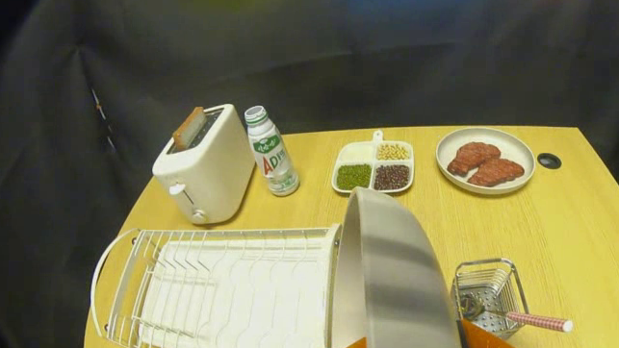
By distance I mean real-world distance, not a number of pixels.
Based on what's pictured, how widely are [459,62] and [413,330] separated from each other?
2.682ft

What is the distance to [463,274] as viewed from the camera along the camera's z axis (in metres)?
0.339

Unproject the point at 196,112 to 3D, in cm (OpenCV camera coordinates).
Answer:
(-24.4, -14.3, 61.7)

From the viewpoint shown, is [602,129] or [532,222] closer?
[532,222]

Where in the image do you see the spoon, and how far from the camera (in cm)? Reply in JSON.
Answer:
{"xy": [534, 321], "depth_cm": 21.2}

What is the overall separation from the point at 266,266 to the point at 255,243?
0.191 ft

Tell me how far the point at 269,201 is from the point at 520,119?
29.78 inches

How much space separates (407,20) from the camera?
2.165ft

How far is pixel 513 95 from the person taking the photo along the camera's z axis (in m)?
0.734

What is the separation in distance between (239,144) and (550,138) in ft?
2.327

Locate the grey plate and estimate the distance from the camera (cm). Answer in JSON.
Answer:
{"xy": [405, 325], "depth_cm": 7.7}

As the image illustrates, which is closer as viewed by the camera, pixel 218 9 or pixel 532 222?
pixel 532 222

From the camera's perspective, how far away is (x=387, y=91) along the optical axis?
0.799m

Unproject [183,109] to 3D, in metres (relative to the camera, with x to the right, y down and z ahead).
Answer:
(-0.396, -0.220, 0.876)

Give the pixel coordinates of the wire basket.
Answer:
(488, 295)

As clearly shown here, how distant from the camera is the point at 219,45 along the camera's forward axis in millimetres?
746

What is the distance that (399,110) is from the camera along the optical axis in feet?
2.721

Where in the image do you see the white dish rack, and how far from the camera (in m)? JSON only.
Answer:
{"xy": [222, 302], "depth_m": 0.459}

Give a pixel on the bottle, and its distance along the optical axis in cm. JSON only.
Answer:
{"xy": [271, 152], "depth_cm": 56.2}

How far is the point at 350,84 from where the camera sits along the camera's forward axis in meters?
0.797

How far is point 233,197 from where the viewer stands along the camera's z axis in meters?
0.608

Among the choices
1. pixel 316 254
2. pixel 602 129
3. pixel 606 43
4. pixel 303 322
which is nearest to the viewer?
pixel 303 322
